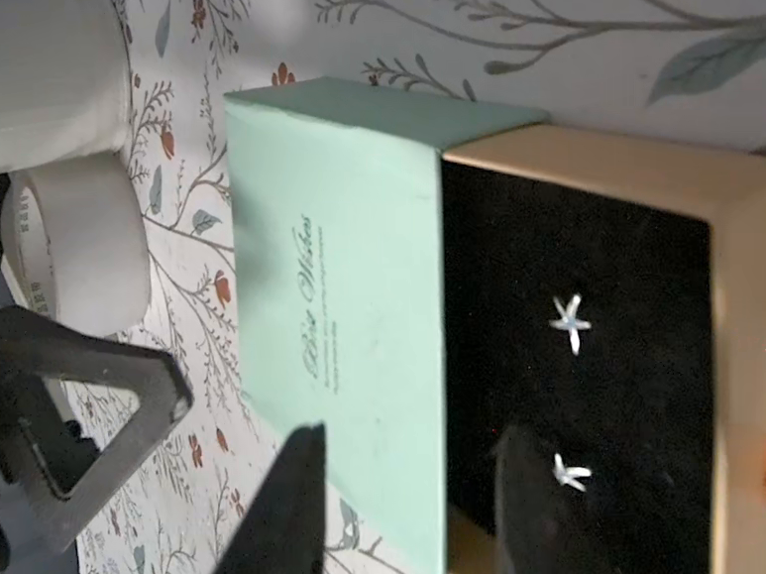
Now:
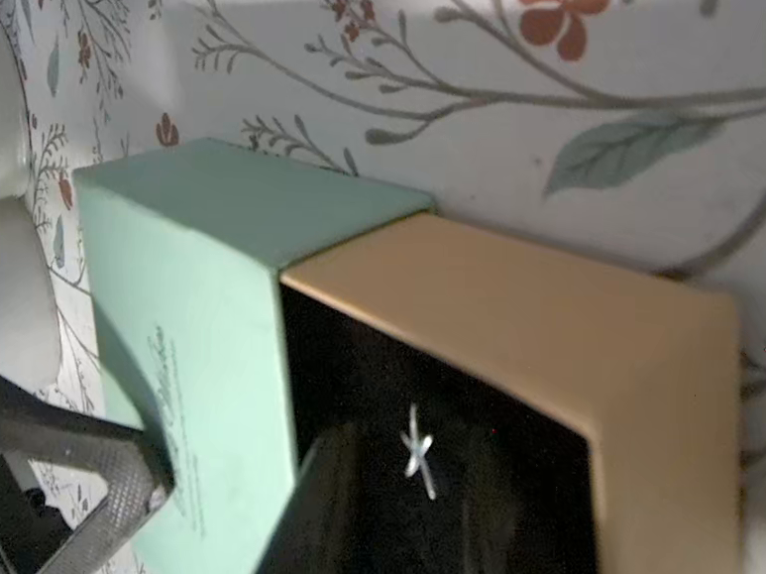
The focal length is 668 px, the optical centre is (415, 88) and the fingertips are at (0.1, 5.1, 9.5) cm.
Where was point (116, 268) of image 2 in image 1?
[264, 175]
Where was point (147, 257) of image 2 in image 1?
[300, 159]
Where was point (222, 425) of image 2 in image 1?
[367, 291]
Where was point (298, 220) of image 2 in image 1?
[446, 120]
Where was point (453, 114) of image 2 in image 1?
[568, 43]
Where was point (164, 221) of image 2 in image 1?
[325, 124]
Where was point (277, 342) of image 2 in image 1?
[436, 210]
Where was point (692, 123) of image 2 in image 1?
out of view
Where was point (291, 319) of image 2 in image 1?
[448, 192]
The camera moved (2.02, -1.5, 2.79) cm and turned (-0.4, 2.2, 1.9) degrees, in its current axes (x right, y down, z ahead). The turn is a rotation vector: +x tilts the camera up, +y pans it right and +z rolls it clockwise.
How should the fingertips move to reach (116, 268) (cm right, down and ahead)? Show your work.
Match in image 1: (264, 175)
Lens distortion: small
Corrected for the turn = (264, 175) rotated by (0.4, -2.2, -1.9) degrees = (240, 176)
Shift in x = 240 - 116 = 124 px
Pixels from centre = 240 - 415 = -175 px
Depth = (focal length * move right - pixels from centre * move ahead) / shift = (668 * 2.02 - (-175) * 2.79) / 124 = (1349.36 - (-488.25)) / 124 = 1837.61 / 124 = 14.8 cm
Right of the camera ~ -6.6 cm
Down from the camera ~ 3.7 cm
From the fingertips = (right, down, depth) - fingertips = (-6.6, 3.7, 14.8) - (0.1, 5.1, 9.5) = (-6.7, -1.4, 5.3) cm
Is that point where the fingertips would close? no
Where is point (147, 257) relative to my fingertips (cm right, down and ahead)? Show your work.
Match in image 1: (300, 159)
Lens distortion: small
Corrected for the turn = (300, 159) rotated by (0.4, -2.2, -1.9) degrees = (276, 159)
Shift in x = 276 - 147 = 129 px
Pixels from centre = 276 - 415 = -139 px
Depth = (focal length * move right - pixels from centre * move ahead) / shift = (668 * 2.02 - (-139) * 2.79) / 129 = (1349.36 - (-387.81)) / 129 = 1737.17 / 129 = 13.5 cm
Right of the camera ~ -5.4 cm
Down from the camera ~ 3.2 cm
From the fingertips = (right, down, depth) - fingertips = (-5.4, 3.2, 13.5) - (0.1, 5.1, 9.5) = (-5.5, -1.9, 4.0) cm
Is that point where the fingertips would close? no
